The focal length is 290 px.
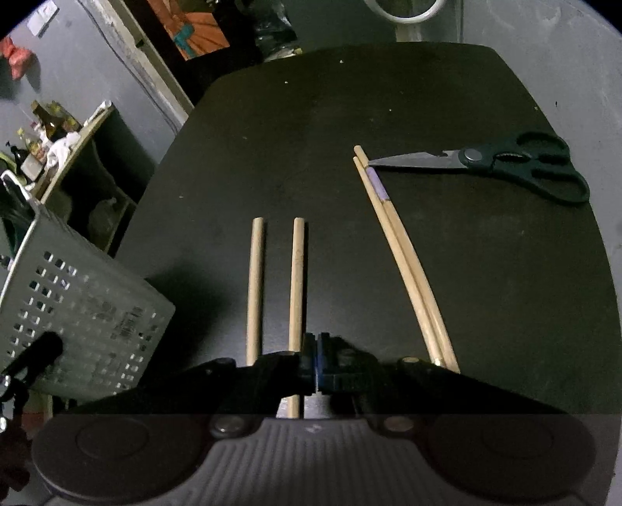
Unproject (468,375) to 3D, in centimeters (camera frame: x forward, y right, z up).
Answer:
(14.3, 8.9, -6.0)

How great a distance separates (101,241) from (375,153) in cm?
119.7

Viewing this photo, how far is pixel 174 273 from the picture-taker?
9.53 inches

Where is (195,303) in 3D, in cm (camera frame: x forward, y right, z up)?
(22.0, -9.8, -2.7)

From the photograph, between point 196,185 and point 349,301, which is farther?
point 196,185

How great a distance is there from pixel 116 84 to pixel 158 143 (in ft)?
1.015

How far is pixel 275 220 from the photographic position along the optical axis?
0.230m

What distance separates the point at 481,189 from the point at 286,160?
176 millimetres

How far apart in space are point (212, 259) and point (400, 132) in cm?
20.3

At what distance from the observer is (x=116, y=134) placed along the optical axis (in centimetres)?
83.9

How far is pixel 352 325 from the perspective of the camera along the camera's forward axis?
0.580 feet

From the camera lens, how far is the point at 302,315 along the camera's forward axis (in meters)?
0.189

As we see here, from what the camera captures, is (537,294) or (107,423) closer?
(107,423)

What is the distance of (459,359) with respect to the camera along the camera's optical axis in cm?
14.8

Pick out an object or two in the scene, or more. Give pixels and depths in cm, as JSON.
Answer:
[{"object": "basket", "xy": [77, 311], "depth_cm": 13.6}, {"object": "black table", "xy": [350, 117], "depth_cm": 26.3}]

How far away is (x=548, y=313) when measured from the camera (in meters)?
0.138

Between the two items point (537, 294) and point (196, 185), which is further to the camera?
point (196, 185)

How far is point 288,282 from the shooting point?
0.666ft
